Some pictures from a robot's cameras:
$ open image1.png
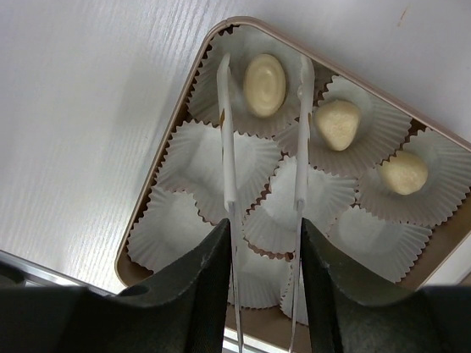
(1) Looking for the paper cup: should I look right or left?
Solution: Right.
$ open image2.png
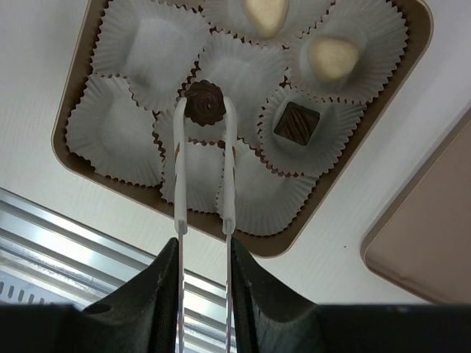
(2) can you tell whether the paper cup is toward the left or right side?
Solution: Left.
